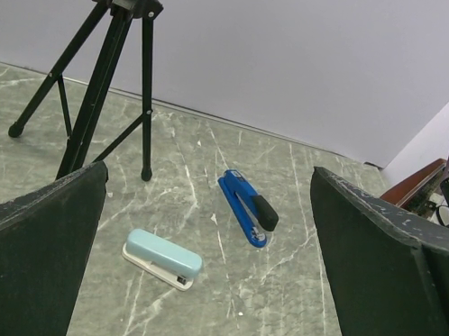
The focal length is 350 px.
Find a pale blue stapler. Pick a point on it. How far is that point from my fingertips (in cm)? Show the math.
Where the fingertips would meet: pixel (207, 172), depth ≈ 14.9 cm
Pale blue stapler: pixel (162, 258), depth ≈ 45.1 cm
Forward = object depth − fingertip depth = 45.1 − 14.9 = 30.2 cm
Right of the fingertips ≈ -6.9 cm
Down from the fingertips ≈ 14.6 cm
Distance = √(forward² + right² + down²) = √(30.2² + (-6.9)² + 14.6²) = 34.2 cm
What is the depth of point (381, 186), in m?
0.98
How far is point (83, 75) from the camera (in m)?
0.75
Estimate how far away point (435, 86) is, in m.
0.91
